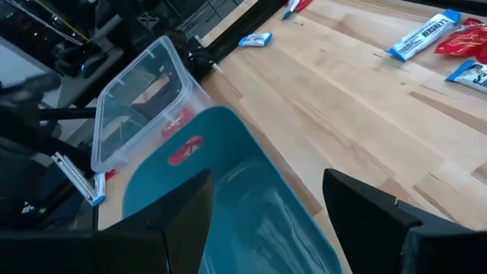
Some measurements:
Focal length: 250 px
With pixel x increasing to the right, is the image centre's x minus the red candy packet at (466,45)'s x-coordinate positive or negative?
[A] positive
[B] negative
[B] negative
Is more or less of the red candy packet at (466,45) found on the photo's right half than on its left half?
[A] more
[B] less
[A] more
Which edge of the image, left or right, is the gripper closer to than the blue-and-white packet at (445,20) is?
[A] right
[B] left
[B] left
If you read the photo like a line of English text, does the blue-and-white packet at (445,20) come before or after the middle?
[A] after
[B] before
[A] after
